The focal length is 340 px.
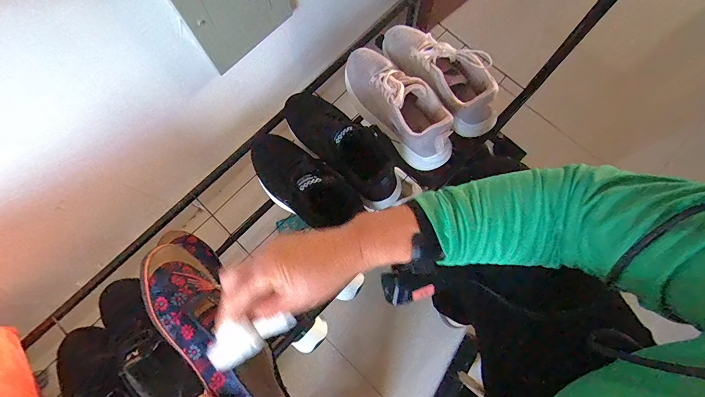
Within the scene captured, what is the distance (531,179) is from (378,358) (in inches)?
23.99

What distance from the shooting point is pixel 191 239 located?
54.7cm

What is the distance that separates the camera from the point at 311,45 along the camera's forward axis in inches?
32.28

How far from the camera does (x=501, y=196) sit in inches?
12.71

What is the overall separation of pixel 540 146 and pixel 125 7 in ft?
3.42

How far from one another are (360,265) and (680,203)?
24.3 centimetres

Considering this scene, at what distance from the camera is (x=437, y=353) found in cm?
75.9

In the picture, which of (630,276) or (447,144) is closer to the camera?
(630,276)

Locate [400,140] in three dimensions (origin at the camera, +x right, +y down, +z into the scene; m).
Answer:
(0.080, -0.097, 0.573)

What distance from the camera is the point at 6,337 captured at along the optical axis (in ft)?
1.67

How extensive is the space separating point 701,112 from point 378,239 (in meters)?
0.77

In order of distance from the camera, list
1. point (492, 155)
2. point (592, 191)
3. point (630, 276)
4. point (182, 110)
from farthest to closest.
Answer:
point (492, 155) → point (182, 110) → point (592, 191) → point (630, 276)

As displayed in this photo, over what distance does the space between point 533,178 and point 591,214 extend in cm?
5.6

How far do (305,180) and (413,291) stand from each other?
219mm

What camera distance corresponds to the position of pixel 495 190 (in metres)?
0.33

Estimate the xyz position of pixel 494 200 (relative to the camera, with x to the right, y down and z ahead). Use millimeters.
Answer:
(133, 2, 321)

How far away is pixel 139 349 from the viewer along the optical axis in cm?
45.2

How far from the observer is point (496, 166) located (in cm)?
77.9

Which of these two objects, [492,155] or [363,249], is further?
[492,155]

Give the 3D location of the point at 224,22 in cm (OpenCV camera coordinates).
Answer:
(-19.6, -26.9, 52.6)

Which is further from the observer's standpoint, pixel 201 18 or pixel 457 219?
pixel 201 18

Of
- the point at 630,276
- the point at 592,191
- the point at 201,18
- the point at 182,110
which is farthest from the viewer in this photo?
the point at 182,110

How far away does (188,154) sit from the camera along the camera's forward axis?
743mm
